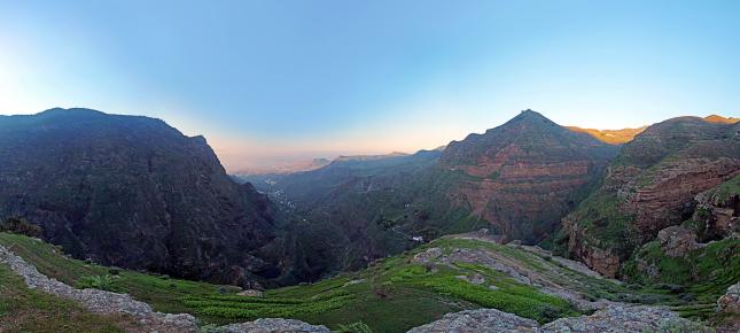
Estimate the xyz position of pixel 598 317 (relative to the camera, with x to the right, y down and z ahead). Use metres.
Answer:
(11.16, 7.37, 22.50)

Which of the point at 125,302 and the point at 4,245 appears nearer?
the point at 125,302

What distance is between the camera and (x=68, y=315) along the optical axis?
20109 millimetres

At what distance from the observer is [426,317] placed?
23.5 metres

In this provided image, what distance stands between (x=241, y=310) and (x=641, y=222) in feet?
218

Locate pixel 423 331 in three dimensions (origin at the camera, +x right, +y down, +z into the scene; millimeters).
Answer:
(2473, 7549, 21109)

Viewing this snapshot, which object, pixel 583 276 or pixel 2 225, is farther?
pixel 583 276

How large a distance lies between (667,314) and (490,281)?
1210 centimetres

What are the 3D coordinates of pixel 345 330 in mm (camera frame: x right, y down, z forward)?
(-1092, 7408, 20859)

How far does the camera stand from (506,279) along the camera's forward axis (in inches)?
1453

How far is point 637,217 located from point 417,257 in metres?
45.4

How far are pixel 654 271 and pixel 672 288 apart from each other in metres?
11.7

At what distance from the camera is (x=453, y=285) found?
30.2 metres

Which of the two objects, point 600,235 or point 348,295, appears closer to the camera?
point 348,295

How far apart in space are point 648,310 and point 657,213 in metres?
54.0

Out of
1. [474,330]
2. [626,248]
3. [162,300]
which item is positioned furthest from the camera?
[626,248]

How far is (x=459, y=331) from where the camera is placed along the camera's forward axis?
20.7 m

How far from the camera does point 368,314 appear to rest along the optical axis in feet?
79.0

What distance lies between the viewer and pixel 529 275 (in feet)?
144

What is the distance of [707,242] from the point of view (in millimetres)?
49844

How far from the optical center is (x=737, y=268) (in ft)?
127

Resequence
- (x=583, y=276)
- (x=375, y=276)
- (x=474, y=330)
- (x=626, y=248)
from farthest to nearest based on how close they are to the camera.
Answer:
(x=626, y=248), (x=583, y=276), (x=375, y=276), (x=474, y=330)

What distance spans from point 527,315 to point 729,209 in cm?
4151
